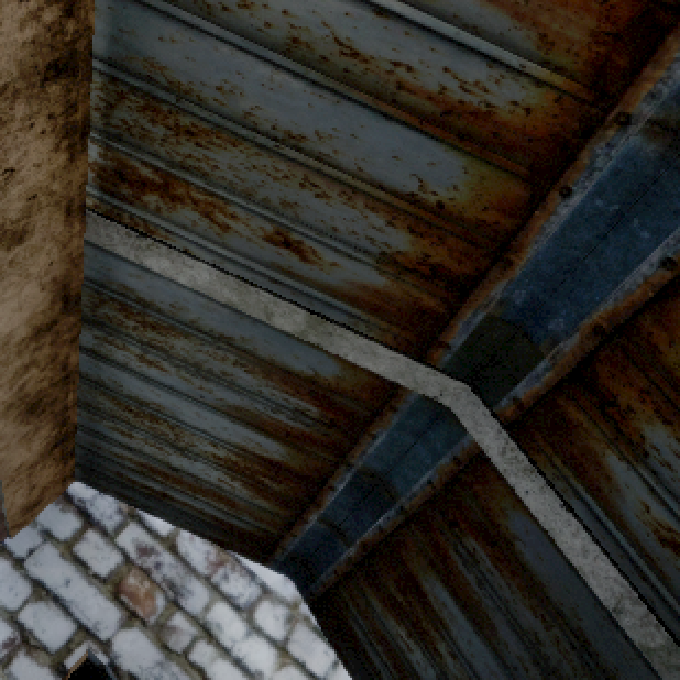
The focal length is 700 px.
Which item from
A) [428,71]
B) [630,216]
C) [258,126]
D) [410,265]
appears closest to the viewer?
[428,71]

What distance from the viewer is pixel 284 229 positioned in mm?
2694

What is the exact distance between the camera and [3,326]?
307 cm

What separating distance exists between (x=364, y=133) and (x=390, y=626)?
3400 millimetres

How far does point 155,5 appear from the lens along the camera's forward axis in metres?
2.08

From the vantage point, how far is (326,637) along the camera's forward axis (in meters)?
5.55

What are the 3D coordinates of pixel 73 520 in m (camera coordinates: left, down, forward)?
(1.96, 1.29, 5.42)

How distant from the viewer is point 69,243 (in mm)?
3026

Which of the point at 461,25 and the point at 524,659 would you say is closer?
the point at 461,25

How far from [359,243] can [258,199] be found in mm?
417

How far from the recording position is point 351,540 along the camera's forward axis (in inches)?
181

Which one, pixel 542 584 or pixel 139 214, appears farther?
pixel 542 584

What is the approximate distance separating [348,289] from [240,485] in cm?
222

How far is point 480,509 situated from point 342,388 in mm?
841

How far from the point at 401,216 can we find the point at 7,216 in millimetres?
1442

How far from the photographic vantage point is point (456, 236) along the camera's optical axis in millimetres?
2456

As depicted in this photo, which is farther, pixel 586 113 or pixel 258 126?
pixel 258 126

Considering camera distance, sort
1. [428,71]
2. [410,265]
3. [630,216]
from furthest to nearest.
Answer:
[410,265]
[630,216]
[428,71]

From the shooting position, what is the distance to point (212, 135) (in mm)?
2427

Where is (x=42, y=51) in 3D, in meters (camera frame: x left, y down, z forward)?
(0.93, -0.90, 2.08)

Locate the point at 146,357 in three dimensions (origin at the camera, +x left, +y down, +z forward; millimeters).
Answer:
(1031, 75, 3785)

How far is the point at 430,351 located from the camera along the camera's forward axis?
9.85ft

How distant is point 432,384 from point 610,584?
101 centimetres
